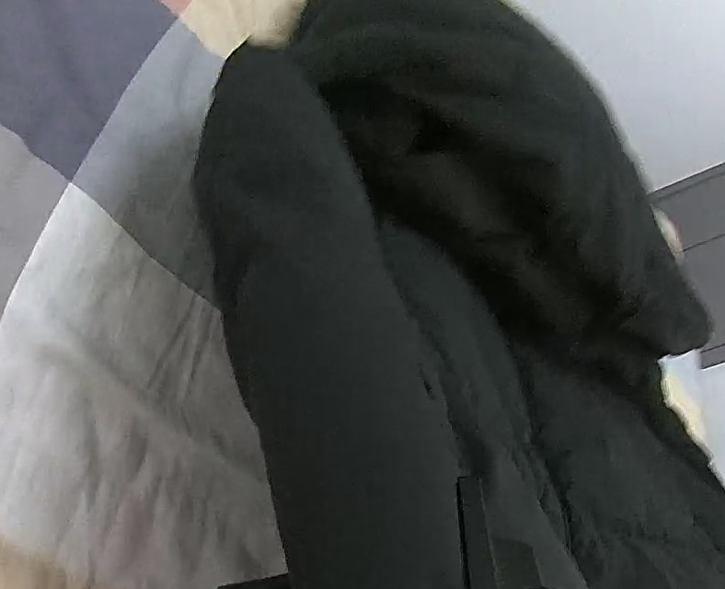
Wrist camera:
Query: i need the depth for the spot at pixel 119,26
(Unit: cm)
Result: 30.1 centimetres
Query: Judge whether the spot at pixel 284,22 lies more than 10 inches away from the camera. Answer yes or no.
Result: yes
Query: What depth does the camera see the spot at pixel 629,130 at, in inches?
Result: 78.5 inches
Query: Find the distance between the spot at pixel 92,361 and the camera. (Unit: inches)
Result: 9.3 inches
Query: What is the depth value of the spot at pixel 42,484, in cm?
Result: 20.1 centimetres
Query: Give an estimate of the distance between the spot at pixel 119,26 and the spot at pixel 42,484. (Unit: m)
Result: 0.263 metres
